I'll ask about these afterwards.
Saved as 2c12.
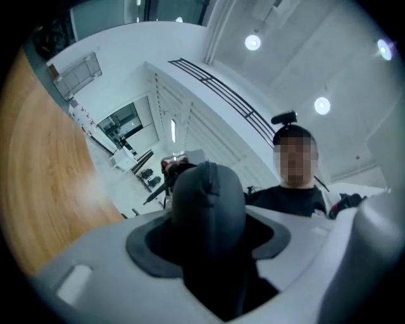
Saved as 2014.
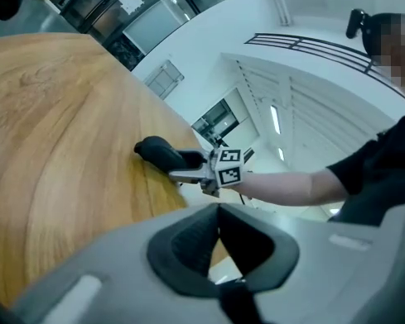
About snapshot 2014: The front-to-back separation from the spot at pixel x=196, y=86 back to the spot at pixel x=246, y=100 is 0.9 m.
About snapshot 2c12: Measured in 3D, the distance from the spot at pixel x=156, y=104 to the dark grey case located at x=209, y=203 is 4.1 m.
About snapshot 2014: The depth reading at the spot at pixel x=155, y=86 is 2.5 m.
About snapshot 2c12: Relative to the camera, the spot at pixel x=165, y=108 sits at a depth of 2.9 m.
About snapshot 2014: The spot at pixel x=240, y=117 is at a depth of 4.4 m.
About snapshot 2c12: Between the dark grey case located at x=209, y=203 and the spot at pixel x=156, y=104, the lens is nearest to the dark grey case located at x=209, y=203.
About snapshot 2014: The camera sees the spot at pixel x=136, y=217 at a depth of 0.2 m.
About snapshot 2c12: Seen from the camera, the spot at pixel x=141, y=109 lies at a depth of 3.0 m.
